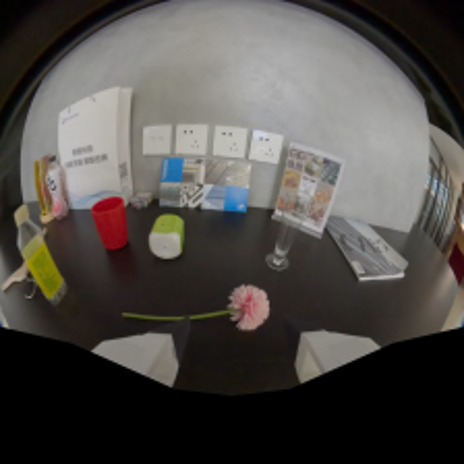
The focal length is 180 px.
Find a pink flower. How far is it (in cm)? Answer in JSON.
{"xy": [249, 307], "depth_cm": 20.7}
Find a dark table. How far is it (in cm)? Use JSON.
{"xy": [342, 301], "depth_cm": 26.4}
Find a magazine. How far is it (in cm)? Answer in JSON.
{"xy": [365, 249], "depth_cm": 40.2}
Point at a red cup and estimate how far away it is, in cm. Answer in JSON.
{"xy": [110, 222], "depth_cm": 27.0}
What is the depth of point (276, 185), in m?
0.50
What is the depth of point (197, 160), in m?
0.45
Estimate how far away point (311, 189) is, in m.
0.41
